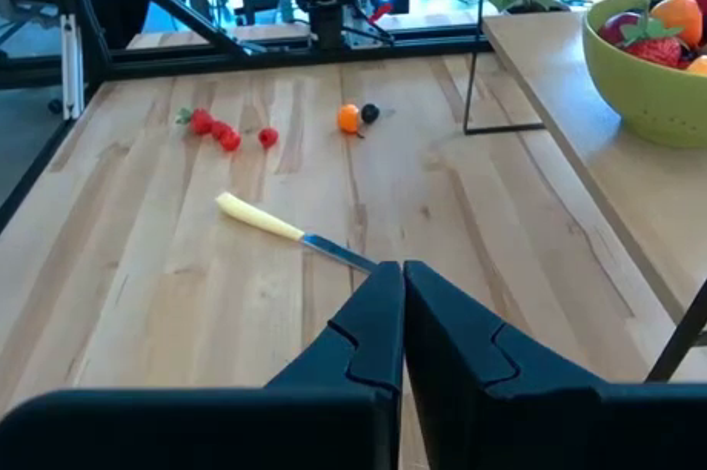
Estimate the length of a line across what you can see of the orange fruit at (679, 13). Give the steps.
True size: about 3.1 cm
Edge pixels: (663, 0), (702, 30)
Size in pixels = sqrt((702 - 663)^2 + (30 - 0)^2) = 49 px
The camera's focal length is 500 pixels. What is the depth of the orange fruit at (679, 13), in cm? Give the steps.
Depth = focal length * true size / size in pixels = 500 * 3.1 / 49 = 31.6 cm
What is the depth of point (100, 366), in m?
0.394
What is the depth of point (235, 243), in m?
0.492
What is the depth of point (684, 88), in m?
0.281
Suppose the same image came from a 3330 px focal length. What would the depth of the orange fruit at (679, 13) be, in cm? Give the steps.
Depth = focal length * true size / size in pixels = 3330 * 3.1 / 49 = 210.7 cm
